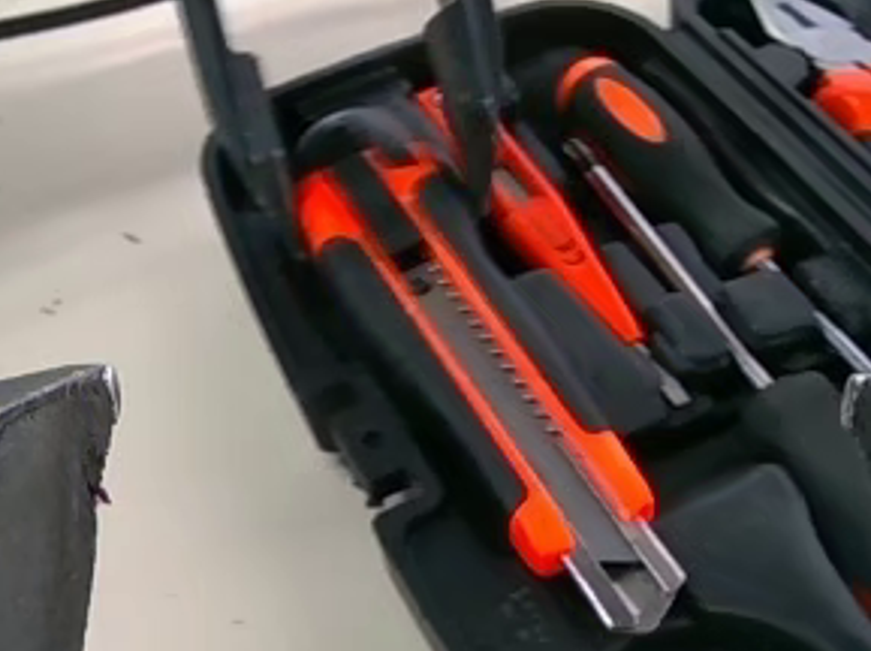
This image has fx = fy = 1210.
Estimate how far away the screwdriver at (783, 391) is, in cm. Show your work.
Actual size ≈ 1.8 cm
Edges: (742, 419), (811, 374)
Apparent size = √((811 − 742)² + (419 − 374)²) = 82 px
Distance = focal length × actual size ÷ apparent size = 1210 × 1.8 ÷ 82 = 26.6 cm
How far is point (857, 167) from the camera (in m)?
0.303
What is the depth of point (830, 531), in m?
0.244
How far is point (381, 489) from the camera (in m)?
0.249
